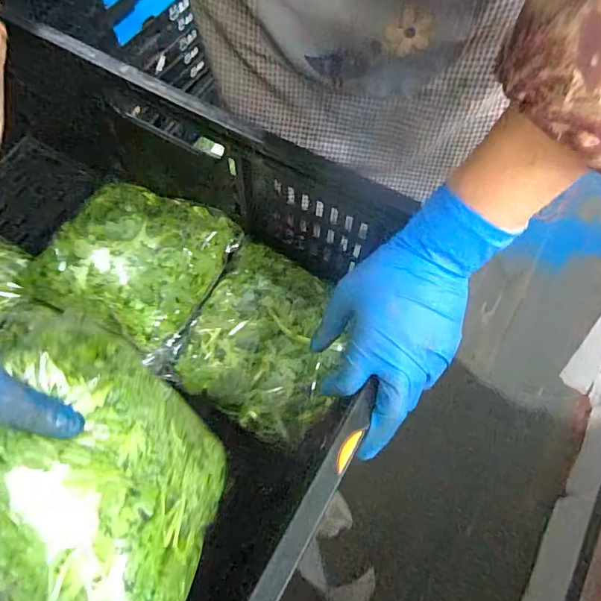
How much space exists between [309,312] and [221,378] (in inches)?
4.53

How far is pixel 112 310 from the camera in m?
0.472

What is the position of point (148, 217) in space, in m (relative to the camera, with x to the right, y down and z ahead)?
(-0.170, -0.092, 0.524)

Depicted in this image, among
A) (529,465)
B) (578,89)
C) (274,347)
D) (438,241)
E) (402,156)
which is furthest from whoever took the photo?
(529,465)

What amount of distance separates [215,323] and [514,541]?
77.1 centimetres

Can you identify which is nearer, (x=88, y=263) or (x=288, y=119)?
(x=88, y=263)

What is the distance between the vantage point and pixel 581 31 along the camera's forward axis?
8.10 inches

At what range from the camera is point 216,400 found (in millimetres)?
453

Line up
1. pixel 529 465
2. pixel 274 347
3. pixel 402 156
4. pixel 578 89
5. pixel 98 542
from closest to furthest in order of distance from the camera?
pixel 578 89 < pixel 98 542 < pixel 274 347 < pixel 402 156 < pixel 529 465

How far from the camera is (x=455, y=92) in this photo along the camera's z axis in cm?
44.9

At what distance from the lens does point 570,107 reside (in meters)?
0.218

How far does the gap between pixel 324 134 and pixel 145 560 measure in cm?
44.5

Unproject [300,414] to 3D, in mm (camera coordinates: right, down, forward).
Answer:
(0, 110, 458)

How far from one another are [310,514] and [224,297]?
0.275 m

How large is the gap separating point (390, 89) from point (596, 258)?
0.969m

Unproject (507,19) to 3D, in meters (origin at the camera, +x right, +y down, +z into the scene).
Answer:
(0.162, -0.220, 0.382)

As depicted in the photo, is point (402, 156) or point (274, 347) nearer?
point (274, 347)

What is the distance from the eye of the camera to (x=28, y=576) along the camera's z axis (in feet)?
0.732

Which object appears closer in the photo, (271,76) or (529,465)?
(271,76)

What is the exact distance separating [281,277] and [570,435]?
0.805 meters

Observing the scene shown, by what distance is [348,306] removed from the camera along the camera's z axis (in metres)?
0.333

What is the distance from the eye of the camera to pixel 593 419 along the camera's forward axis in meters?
0.978

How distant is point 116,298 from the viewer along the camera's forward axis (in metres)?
0.466
